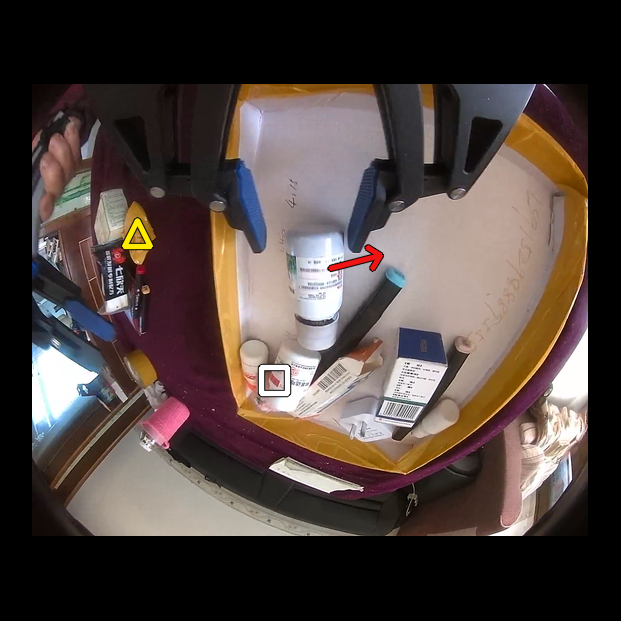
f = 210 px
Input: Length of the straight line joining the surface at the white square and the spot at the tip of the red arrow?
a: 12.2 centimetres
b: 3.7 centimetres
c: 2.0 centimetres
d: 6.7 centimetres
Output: a
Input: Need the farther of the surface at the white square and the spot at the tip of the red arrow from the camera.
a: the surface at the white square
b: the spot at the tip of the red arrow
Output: a
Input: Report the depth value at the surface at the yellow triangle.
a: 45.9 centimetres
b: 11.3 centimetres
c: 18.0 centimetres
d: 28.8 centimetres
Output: c
